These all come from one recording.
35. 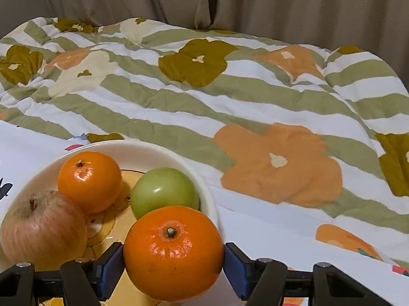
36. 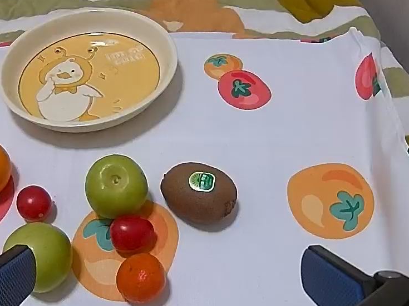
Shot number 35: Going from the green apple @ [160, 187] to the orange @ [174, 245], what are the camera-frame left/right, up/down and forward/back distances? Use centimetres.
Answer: right: 0.9 cm, down: 2.5 cm, back: 8.4 cm
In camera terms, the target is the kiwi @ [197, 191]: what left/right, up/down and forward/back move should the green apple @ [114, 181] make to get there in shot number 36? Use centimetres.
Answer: right: 6.7 cm, down: 0.8 cm, forward: 0.0 cm
